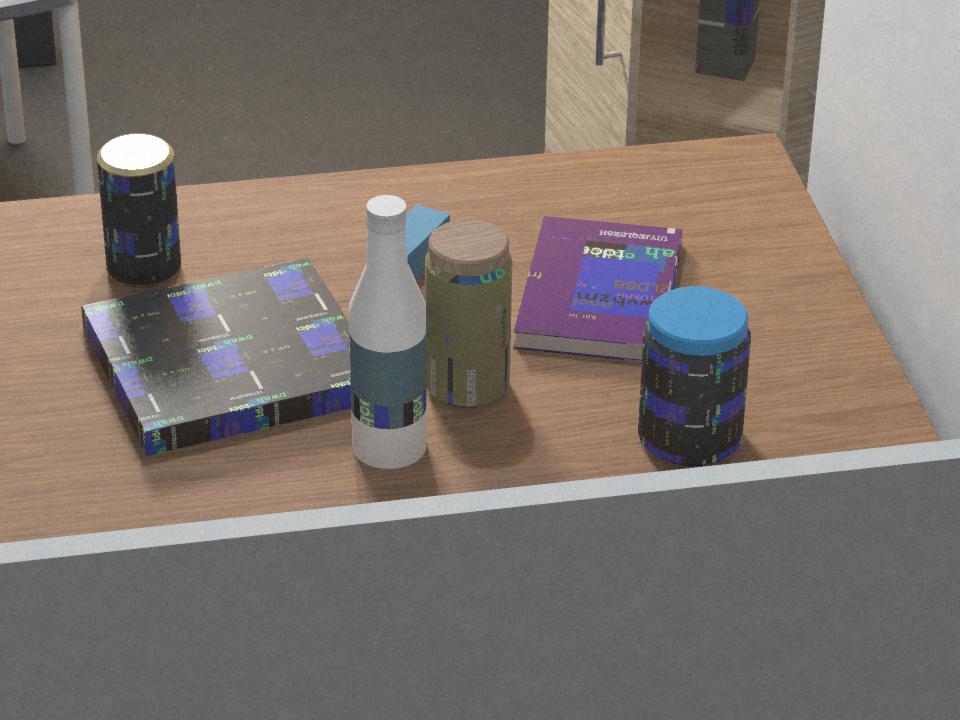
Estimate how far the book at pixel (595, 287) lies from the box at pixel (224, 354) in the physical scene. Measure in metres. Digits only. 0.33
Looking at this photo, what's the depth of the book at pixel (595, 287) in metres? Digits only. 2.31
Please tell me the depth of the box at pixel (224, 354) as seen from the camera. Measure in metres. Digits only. 2.21
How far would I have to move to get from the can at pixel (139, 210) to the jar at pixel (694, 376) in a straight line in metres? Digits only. 0.52
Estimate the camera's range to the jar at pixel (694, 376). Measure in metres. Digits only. 2.08
